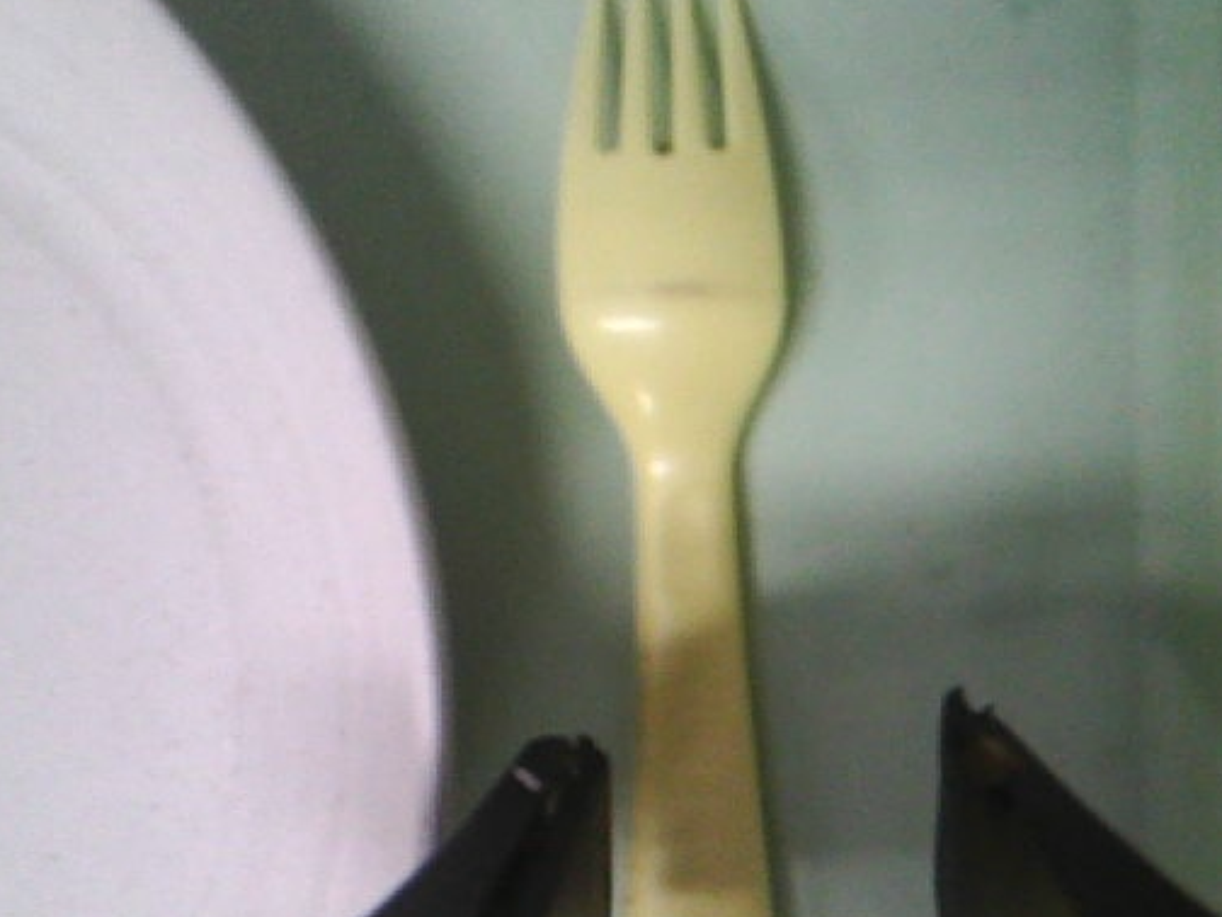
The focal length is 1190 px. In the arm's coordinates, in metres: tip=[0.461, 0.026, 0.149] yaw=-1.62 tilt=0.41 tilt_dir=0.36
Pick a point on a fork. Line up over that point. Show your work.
Fork: at (667, 204)
Where the gripper would land: (819, 751)
Gap right in the image ≈ -0.015 m
Gap up in the image ≈ 0.066 m
Image right, in the arm's axes = (cos(yaw), sin(yaw)) = (cos(-1.62), sin(-1.62)) = (-0.049, -0.999)
Image up, in the arm's axes = (-sin(yaw), cos(yaw)) = (0.999, -0.049)
Move = gap right · image right + gap up · image up = -0.015 · (-0.049, -0.999) + 0.066 · (0.999, -0.049) = (0.067, 0.012) m
New position = tip + move = (0.461, 0.026) + (0.067, 0.012) = (0.528, 0.038) m
Distance to move = √(0.067² + 0.012²) = 0.068 m
Lined up to begin with (within 0.02 m)? 0.068 ≥ 0.02, so no
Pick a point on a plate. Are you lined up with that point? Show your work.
Plate: at (209, 653)
Where the gripper would land: (819, 751)
Gap right in the image ≈ -0.079 m
Gap up in the image ≈ 0.013 m
Image right, in the arm's axes = (cos(yaw), sin(yaw)) = (cos(-1.62), sin(-1.62)) = (-0.049, -0.999)
Image up, in the arm's axes = (-sin(yaw), cos(yaw)) = (0.999, -0.049)
Move = gap right · image right + gap up · image up = -0.079 · (-0.049, -0.999) + 0.013 · (0.999, -0.049) = (0.017, 0.078) m
New position = tip + move = (0.461, 0.026) + (0.017, 0.078) = (0.478, 0.104) m
Distance to move = √(0.017² + 0.078²) = 0.080 m
Lined up (within 0.02 m)? 0.080 ≥ 0.02, so no
